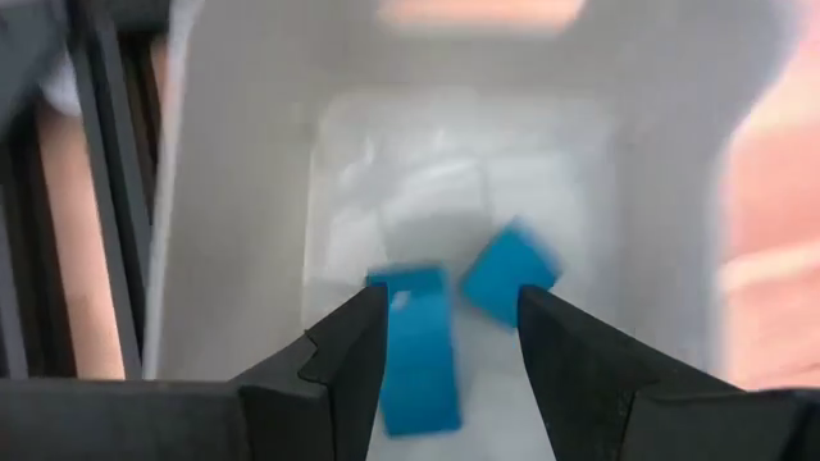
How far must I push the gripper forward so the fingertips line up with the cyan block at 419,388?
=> Approx. 0.018 metres.
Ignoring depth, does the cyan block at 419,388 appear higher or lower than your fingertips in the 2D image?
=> Lower.
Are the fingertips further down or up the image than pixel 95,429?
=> Up.
